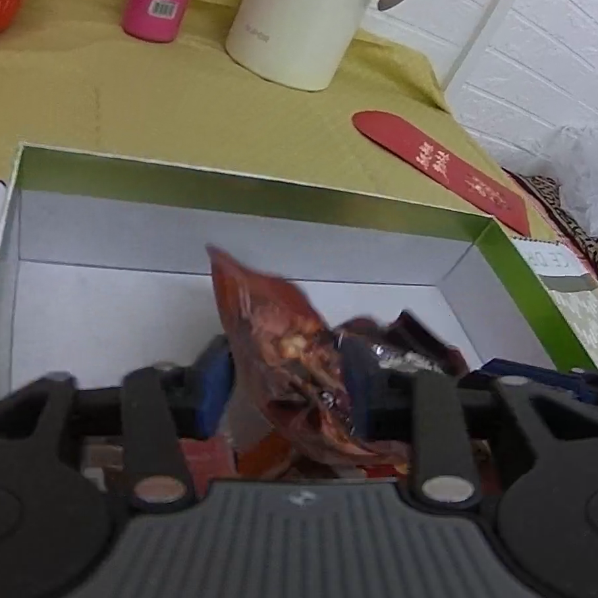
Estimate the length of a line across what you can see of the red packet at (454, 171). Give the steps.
Actual size ~ 22.7 cm
Opposite edges: (360, 112), (528, 219)
Size in pixels = sqrt((528 - 360)**2 + (219 - 112)**2) = 199 px
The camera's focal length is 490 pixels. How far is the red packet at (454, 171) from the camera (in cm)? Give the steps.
Distance from the camera = focal length * actual size / size in pixels = 490 * 22.7 / 199 = 55.9 cm
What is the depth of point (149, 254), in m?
0.23
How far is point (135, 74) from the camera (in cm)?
40.2
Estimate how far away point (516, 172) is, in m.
0.98
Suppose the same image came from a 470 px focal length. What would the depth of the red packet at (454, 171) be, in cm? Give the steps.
Distance from the camera = focal length * actual size / size in pixels = 470 * 22.7 / 199 = 53.6 cm
